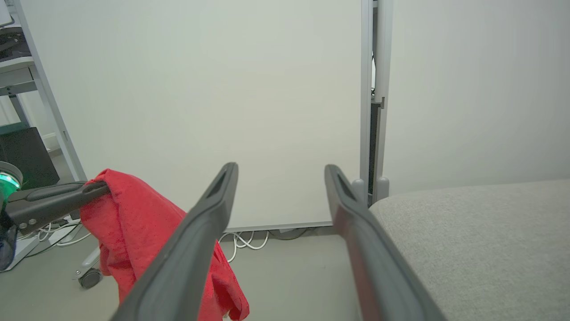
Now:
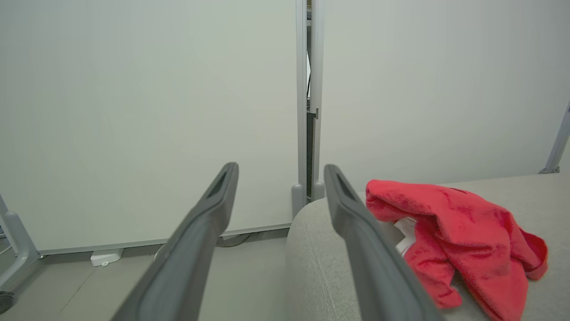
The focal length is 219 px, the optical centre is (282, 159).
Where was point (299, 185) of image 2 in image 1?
[360, 180]
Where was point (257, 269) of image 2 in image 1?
[315, 265]
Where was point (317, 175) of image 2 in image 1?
[381, 170]
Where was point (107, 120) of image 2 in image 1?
[179, 116]
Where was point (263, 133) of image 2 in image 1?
[324, 125]
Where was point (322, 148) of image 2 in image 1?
[387, 141]
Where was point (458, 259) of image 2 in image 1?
out of view
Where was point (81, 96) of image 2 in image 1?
[156, 95]
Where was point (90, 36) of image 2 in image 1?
[163, 38]
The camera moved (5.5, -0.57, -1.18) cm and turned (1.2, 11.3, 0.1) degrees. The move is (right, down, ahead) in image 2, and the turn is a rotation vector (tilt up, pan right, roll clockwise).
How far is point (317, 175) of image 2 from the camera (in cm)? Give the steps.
In image 1: (381, 170)
Lens distortion: small
Without the rotation = (381, 170) rotated by (-1.2, -11.3, -0.1) degrees = (333, 174)
Shift in x = 333 - 317 = 16 px
Pixels from centre = 333 - 282 = 51 px
Depth = (focal length * move right - pixels from centre * move ahead) / shift = (219 * 5.5 - 51 * (-1.18)) / 16 = (1204.5 - (-60.18)) / 16 = 1264.68 / 16 = 79.0 cm
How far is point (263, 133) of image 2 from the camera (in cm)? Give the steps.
In image 1: (324, 125)
Lens distortion: small
Without the rotation = (324, 125) rotated by (-1.2, -11.3, -0.1) degrees = (280, 130)
Shift in x = 280 - 263 = 17 px
Pixels from centre = 280 - 282 = -2 px
Depth = (focal length * move right - pixels from centre * move ahead) / shift = (219 * 5.5 - (-2) * (-1.18)) / 17 = (1204.5 - 2.36) / 17 = 1202.14 / 17 = 70.7 cm
